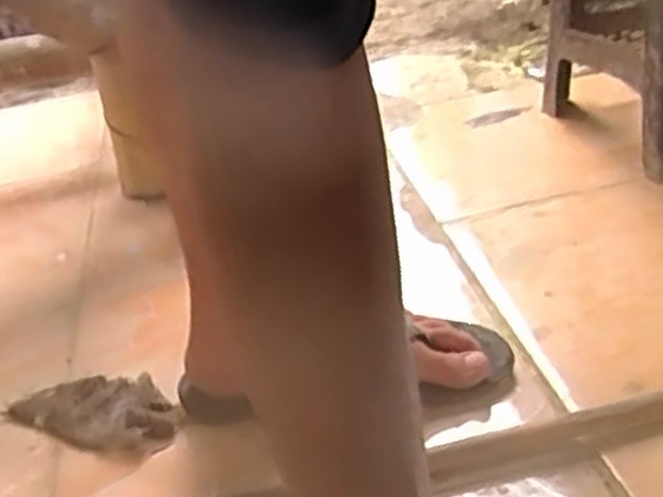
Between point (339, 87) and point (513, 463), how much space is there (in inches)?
16.79

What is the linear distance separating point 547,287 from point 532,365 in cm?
13.1

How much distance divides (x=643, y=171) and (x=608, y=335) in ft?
1.071

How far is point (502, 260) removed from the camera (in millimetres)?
923

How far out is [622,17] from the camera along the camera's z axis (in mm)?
1364

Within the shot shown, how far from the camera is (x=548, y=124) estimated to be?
1.229 m

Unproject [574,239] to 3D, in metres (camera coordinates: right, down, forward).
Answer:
(0.272, -0.011, 0.940)

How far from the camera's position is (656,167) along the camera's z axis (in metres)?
0.995

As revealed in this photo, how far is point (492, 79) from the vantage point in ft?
4.787

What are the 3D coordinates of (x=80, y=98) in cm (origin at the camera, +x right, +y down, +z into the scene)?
(-46.9, -28.5, 167.4)

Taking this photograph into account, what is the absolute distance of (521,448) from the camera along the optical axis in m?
0.675

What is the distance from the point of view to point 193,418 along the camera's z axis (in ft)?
2.432

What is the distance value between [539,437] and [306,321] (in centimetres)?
40.5

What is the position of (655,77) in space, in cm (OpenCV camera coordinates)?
(37.5, -19.8, 96.5)

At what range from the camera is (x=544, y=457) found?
663mm

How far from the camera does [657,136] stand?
0.976 meters
